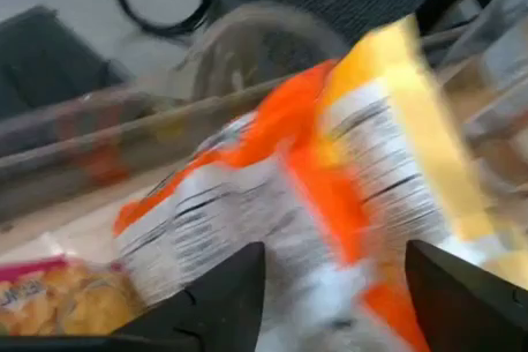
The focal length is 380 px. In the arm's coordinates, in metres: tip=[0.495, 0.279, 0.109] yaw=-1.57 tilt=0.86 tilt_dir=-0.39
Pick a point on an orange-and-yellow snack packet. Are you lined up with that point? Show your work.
Orange-and-yellow snack packet: at (330, 195)
Going straight down, the gripper lands at: (332, 252)
Gap right in the image ≈ -0.005 m
Gap up in the image ≈ 0.014 m
Image right, in the arm's axes = (cos(yaw), sin(yaw)) = (cos(-1.57), sin(-1.57)) = (0.001, -1.000)
Image up, in the arm's axes = (-sin(yaw), cos(yaw)) = (1.000, 0.001)
Move = gap right × image right + gap up × image up = -0.005 × (0.001, -1.000) + 0.014 × (1.000, 0.001) = (0.014, 0.005) m
Goal = tip + move = (0.495, 0.279) + (0.014, 0.005) = (0.509, 0.284) m
Distance to move = √(0.014² + 0.005²) = 0.015 m
Lined up (within 0.02 m)? 0.015 < 0.02, so yes
